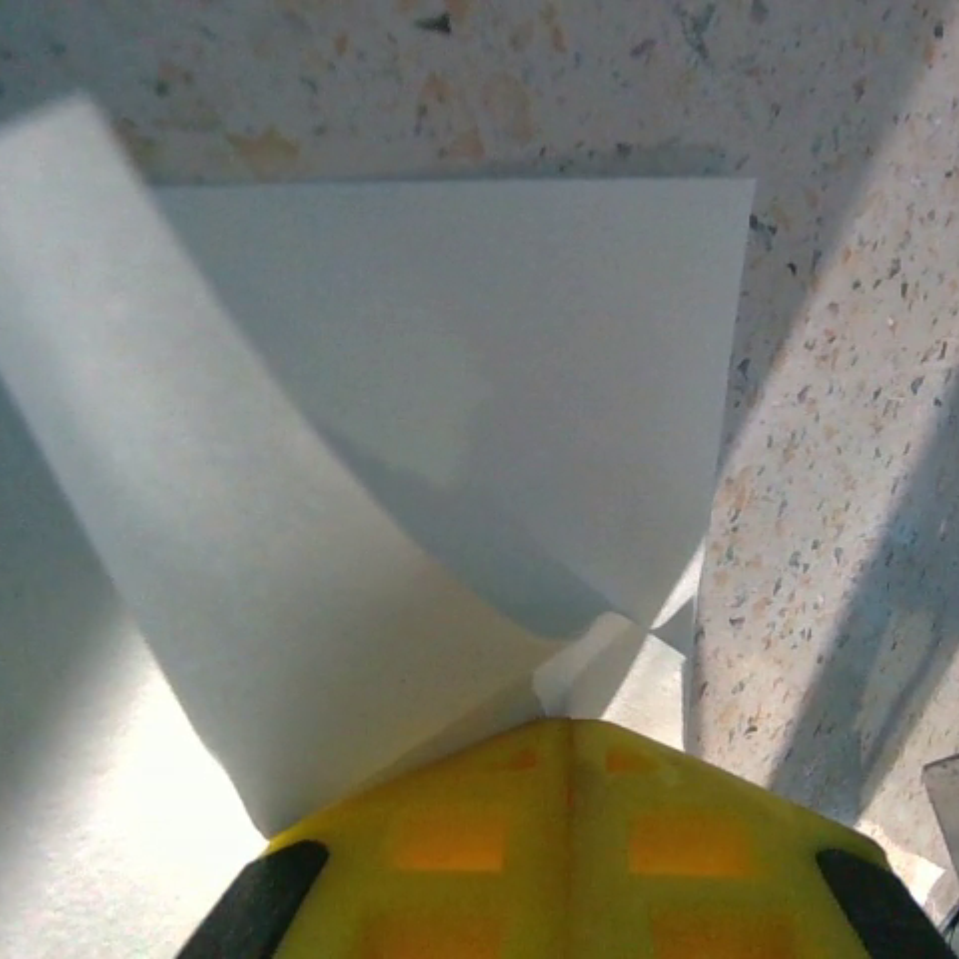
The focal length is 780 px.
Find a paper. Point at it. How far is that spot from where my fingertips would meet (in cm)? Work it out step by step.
Where the fingertips would meet: at (567, 764), depth ~ 9.3 cm
Paper: at (382, 458), depth ~ 6.5 cm
Forward = object depth - fingertip depth = 6.5 - 9.3 = -2.8 cm
Right of the fingertips ~ -1.6 cm
Down from the fingertips ~ -3.6 cm
Distance = sqrt(forward**2 + right**2 + down**2) = sqrt((-2.8)**2 + (-1.6)**2 + (-3.6)**2) = 4.8 cm
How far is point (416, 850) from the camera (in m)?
0.07
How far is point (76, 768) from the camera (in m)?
0.06
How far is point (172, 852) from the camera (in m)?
0.06
